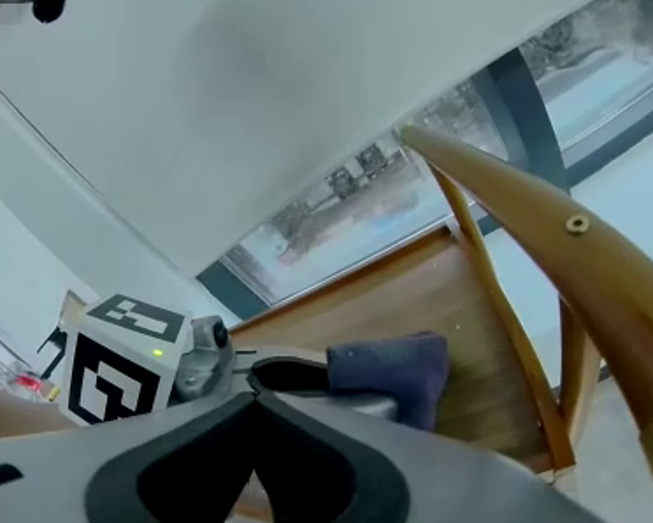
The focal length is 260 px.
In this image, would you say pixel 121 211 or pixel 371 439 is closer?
pixel 371 439

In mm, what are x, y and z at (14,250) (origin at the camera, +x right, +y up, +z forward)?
(-886, 41, 438)

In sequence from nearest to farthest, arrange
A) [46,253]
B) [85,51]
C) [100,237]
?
[85,51], [46,253], [100,237]

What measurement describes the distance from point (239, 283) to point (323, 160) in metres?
0.569

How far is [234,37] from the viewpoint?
1.180 feet

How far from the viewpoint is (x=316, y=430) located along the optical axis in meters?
0.074

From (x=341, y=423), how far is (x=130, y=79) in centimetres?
67.0

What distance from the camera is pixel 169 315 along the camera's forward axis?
14.8 centimetres

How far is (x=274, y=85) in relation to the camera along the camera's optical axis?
411mm

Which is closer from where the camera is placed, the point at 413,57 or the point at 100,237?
the point at 413,57

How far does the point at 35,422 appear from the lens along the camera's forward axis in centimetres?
9.2

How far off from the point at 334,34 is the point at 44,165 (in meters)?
0.802

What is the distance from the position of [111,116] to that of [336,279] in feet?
2.022

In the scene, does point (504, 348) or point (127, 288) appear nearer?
point (504, 348)

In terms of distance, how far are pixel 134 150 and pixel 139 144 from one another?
0.023 metres

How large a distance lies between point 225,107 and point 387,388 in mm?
513

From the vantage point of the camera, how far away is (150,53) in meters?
0.364

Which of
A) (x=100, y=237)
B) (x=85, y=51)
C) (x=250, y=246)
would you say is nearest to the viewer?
(x=85, y=51)

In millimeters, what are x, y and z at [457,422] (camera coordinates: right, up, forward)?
(99, -113, 173)

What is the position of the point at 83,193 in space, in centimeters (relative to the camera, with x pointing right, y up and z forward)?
(-67.2, 20.3, 53.8)

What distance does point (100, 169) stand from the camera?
51.4 cm

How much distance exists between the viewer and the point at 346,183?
91.5cm

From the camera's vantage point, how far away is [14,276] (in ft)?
1.735
